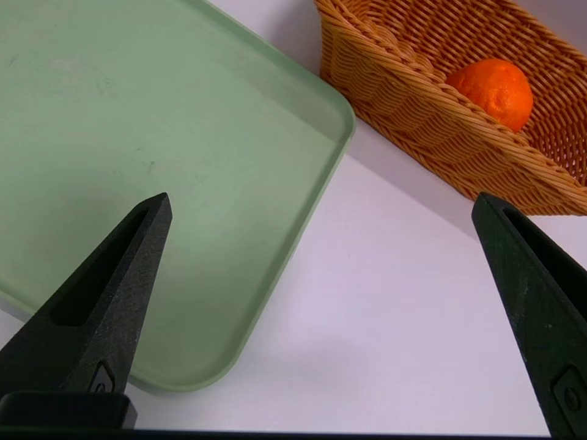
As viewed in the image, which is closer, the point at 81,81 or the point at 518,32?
the point at 81,81

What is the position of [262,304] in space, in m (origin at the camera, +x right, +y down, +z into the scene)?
(-0.019, 0.051, 0.242)

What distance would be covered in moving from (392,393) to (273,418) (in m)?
0.083

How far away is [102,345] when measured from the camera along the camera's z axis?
0.073 metres

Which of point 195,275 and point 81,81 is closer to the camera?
point 195,275

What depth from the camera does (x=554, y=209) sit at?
1.046 ft

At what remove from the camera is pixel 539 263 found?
9.0 cm

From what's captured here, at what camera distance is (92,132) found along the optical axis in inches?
10.01

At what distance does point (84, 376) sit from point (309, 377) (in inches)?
7.64

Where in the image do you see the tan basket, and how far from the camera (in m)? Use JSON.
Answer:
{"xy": [429, 141], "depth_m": 0.334}

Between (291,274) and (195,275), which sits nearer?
(195,275)

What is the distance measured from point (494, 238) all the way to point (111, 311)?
0.096 metres

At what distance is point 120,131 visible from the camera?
0.859 ft

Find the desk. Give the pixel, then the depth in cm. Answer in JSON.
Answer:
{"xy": [381, 318], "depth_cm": 28.0}

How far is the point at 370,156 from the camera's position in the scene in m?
0.345

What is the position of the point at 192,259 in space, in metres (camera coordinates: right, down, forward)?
(-0.063, 0.024, 0.244)

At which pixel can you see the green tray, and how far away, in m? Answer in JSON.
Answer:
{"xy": [74, 121], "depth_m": 0.253}

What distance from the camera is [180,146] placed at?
0.900ft

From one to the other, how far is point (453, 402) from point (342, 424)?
87 millimetres

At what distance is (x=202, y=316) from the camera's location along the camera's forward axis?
0.760ft

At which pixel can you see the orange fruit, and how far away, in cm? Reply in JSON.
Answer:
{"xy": [494, 91], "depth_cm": 31.4}
